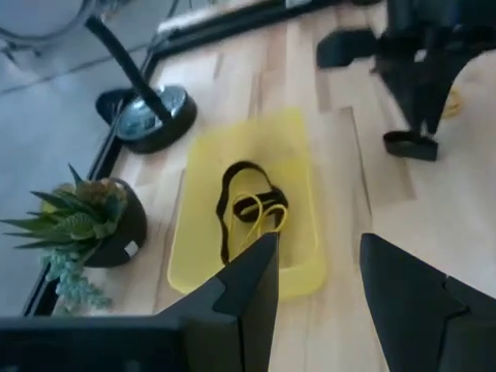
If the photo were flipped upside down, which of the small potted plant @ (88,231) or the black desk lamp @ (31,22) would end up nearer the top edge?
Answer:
The small potted plant
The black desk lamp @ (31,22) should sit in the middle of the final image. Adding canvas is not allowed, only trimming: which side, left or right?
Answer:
Right
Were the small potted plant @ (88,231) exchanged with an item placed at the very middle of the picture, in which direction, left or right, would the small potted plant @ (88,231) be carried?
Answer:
Right
